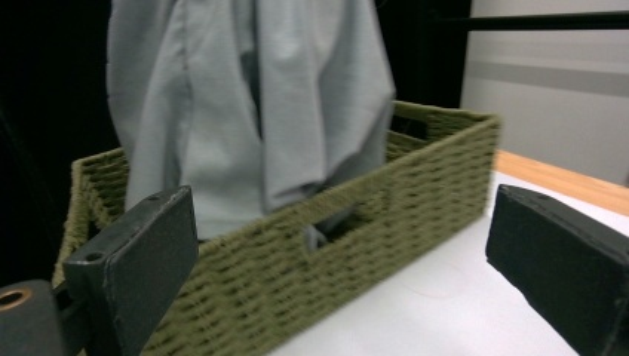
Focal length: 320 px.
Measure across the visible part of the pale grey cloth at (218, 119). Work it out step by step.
Physical size ≈ 20.0 cm
Opposite edges: (113, 119), (387, 119)
Size in pixels = 387 − 113 = 274 px
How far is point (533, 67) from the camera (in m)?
1.253
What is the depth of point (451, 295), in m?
0.279
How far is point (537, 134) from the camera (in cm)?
132.9
